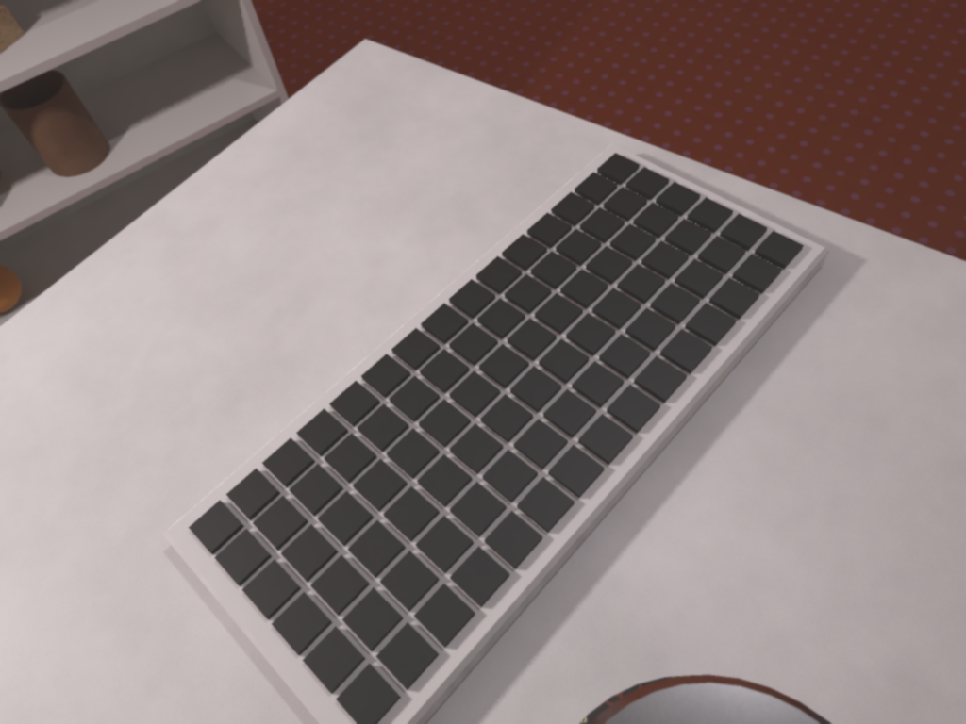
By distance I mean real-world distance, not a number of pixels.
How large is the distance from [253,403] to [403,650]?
5.74 inches

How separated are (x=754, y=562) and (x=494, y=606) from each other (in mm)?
102

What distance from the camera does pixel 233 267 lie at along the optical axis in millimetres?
395

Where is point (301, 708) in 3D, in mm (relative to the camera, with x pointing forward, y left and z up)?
(265, 67, -128)

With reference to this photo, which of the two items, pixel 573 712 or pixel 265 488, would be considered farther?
pixel 265 488

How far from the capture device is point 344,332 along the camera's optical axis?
361 mm

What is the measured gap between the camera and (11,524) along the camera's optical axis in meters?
0.320

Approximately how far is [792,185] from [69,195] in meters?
1.319

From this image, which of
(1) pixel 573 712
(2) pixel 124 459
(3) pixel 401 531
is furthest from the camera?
(2) pixel 124 459

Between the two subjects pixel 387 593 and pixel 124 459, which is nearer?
pixel 387 593

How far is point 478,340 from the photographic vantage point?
32.9 centimetres

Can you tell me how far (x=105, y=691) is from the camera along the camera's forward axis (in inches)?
10.85

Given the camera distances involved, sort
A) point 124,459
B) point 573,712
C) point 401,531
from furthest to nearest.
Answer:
point 124,459, point 401,531, point 573,712

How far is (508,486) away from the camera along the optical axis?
28.7 cm

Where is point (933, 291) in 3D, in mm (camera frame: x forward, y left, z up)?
(338, -213, 33)

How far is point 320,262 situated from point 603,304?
0.158 metres

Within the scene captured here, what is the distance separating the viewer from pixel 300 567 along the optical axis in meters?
0.277

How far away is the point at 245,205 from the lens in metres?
0.422

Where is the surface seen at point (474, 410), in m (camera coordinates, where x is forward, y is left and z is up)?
(0.308, 0.004, -0.021)

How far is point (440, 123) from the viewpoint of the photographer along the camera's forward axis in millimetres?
445

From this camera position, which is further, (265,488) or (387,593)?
(265,488)

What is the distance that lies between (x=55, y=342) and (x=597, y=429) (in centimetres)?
28.7

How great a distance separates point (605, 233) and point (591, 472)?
0.131 meters
